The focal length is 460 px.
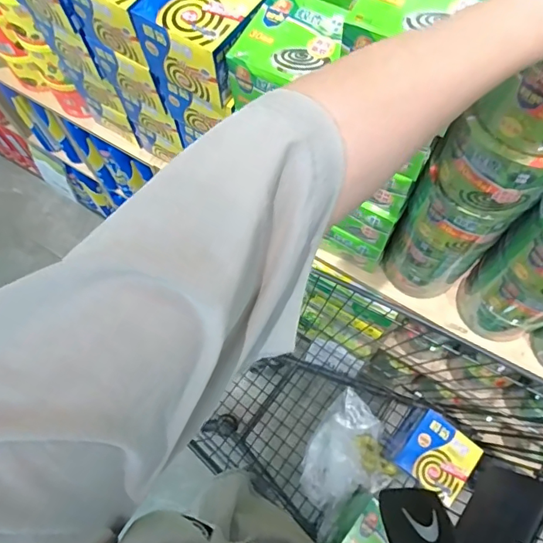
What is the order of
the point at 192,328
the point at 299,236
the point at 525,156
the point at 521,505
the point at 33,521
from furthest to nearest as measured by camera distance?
the point at 521,505, the point at 525,156, the point at 299,236, the point at 192,328, the point at 33,521

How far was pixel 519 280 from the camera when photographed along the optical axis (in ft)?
2.15

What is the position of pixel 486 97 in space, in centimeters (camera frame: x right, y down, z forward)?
(23.2, -18.8, 49.9)

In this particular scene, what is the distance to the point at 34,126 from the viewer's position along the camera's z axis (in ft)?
4.44

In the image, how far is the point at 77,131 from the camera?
1.17m

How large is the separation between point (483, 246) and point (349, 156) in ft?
1.78

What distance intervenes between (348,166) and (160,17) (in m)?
0.49

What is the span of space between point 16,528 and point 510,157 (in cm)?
52.2

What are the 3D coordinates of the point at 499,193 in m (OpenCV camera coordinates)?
(0.263, -0.090, 0.536)

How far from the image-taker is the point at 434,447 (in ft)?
3.24

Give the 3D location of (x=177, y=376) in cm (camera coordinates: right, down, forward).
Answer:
(-3.9, 4.4, 19.2)

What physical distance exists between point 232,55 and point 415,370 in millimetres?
862

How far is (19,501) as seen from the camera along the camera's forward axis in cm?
14.9

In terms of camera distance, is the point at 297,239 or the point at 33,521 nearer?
the point at 33,521

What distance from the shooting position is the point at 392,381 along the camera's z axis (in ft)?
3.79

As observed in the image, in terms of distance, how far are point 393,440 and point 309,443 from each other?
0.19 meters

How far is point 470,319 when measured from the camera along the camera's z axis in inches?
33.71

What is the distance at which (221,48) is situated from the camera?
22.74 inches

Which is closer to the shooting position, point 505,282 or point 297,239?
point 297,239

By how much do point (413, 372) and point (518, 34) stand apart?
1.00m

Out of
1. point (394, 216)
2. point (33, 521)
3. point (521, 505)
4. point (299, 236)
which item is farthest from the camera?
point (521, 505)

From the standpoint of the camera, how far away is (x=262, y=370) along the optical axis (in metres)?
1.11

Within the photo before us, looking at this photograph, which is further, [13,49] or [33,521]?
[13,49]
